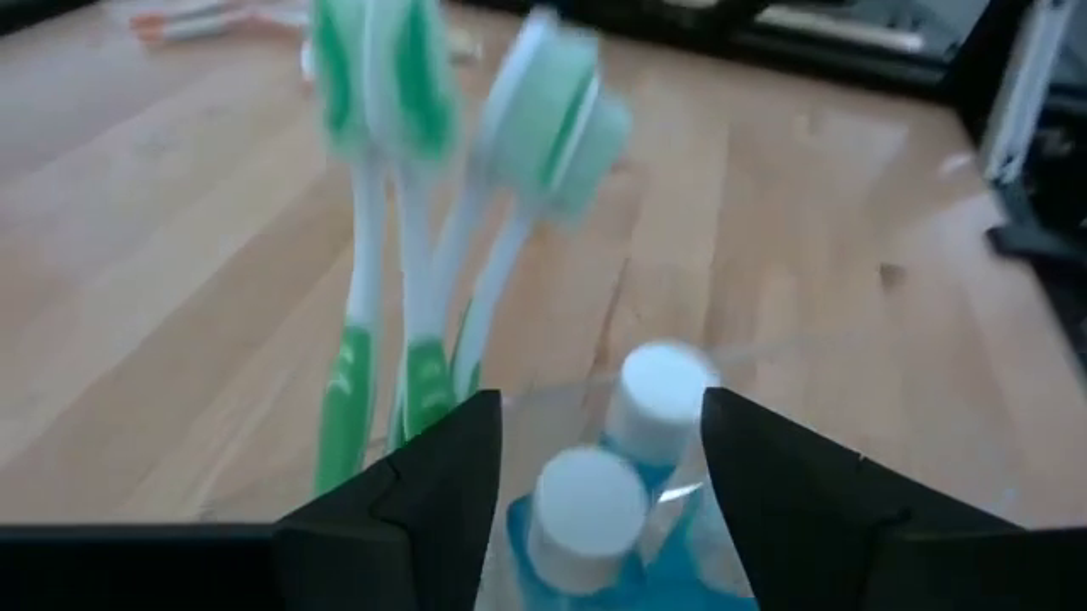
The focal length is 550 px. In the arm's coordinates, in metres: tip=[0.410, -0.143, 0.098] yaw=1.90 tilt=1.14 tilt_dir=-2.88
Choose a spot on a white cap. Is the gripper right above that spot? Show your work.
White cap: at (590, 503)
Going straight down, the gripper lands at: (584, 447)
Offset right in the picture ~ 0.001 m
Offset up in the picture ~ -0.013 m
Picture right, in the arm's axes = (cos(yaw), sin(yaw)) = (cos(1.90), sin(1.90)) = (-0.323, 0.946)
Picture up, in the arm's axes = (-sin(yaw), cos(yaw)) = (-0.946, -0.323)
Move = offset right * picture right + offset up * picture up = 0.001 * (-0.323, 0.946) + (-0.013) * (-0.946, -0.323) = (0.012, 0.005) m
Goal = tip + move = (0.410, -0.143) + (0.012, 0.005) = (0.422, -0.138) m
Distance to move = sqrt(0.012**2 + 0.005**2) = 0.013 m
Lined up (within 0.02 m)? 0.013 < 0.02, so yes
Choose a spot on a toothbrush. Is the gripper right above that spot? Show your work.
Toothbrush: at (330, 51)
Going straight down, the gripper lands at: (584, 447)
Offset right in the picture ~ -0.055 m
Offset up in the picture ~ 0.036 m
Picture right, in the arm's axes = (cos(yaw), sin(yaw)) = (cos(1.90), sin(1.90)) = (-0.323, 0.946)
Picture up, in the arm's axes = (-sin(yaw), cos(yaw)) = (-0.946, -0.323)
Move = offset right * picture right + offset up * picture up = -0.055 * (-0.323, 0.946) + 0.036 * (-0.946, -0.323) = (-0.016, -0.064) m
Goal = tip + move = (0.410, -0.143) + (-0.016, -0.064) = (0.394, -0.207) m
Distance to move = sqrt((-0.016)**2 + (-0.064)**2) = 0.066 m
Lined up (within 0.02 m)? 0.066 >= 0.02, so no
